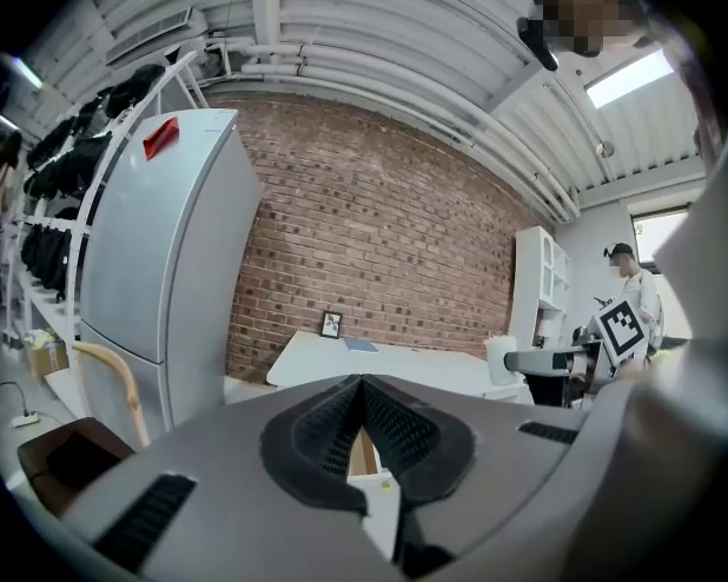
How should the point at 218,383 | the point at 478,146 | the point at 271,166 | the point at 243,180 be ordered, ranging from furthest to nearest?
the point at 478,146 → the point at 271,166 → the point at 218,383 → the point at 243,180

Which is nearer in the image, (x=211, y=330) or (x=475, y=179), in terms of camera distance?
(x=211, y=330)

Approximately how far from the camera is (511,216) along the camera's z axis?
144.7 centimetres

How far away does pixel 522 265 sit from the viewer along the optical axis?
1.298m

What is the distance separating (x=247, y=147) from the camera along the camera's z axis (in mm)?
876

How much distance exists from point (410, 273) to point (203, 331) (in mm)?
1164

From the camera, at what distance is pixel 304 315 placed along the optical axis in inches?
39.03

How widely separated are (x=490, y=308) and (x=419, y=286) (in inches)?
29.41

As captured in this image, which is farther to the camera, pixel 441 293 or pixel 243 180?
pixel 441 293

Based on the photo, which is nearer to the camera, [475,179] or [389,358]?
[389,358]

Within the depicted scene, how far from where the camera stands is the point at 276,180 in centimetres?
93.7

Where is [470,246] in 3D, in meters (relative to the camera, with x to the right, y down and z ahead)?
(0.851, -0.351, 1.285)

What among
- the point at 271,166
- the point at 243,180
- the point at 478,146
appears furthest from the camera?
the point at 478,146

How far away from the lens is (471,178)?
131.2cm

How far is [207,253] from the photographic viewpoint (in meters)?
0.522

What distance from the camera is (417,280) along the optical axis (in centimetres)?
116.6

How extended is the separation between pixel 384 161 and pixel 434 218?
54.3cm

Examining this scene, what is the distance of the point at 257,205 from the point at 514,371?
1192 mm

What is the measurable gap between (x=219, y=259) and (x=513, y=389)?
1.449 metres

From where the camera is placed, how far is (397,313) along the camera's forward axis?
1.132 meters

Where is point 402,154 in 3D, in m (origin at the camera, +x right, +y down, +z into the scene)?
(0.296, -1.031, 1.144)

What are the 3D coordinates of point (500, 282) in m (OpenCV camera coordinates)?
(1.212, -0.078, 1.376)

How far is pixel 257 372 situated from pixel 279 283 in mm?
565
